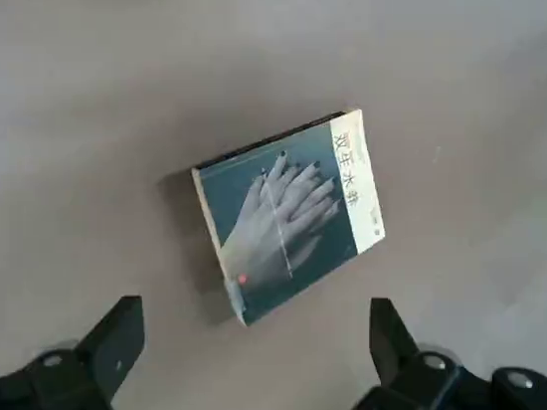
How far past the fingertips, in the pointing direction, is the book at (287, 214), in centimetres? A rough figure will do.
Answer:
About 24 centimetres, forward only.
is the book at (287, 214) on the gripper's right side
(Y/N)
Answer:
Y.
